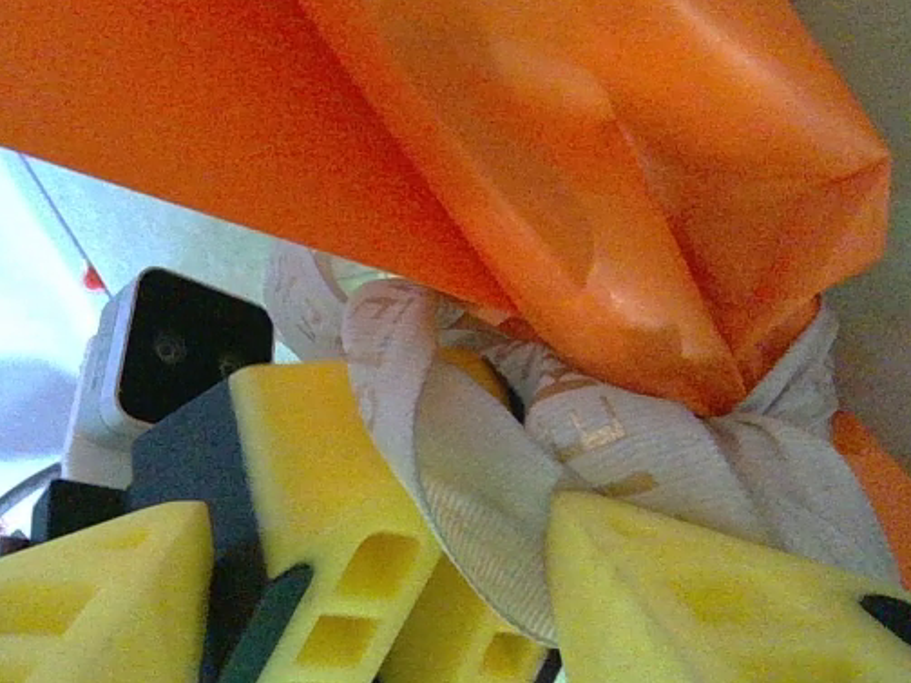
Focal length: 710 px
Need the left-right offset of the paper near [508, 35] wrt the fingertips. Answer in a sentence. -> In the left-right direction, the paper near [508, 35] is displaced from the claw by 1.2 cm to the right.
I'm the arm. In my wrist camera, how far is the paper near [508, 35] above or below where I'm pointing? Answer in a sentence. -> Measured in the wrist cam image, the paper near [508, 35]'s vertical distance from the end effector's aim line is 6.3 cm up.
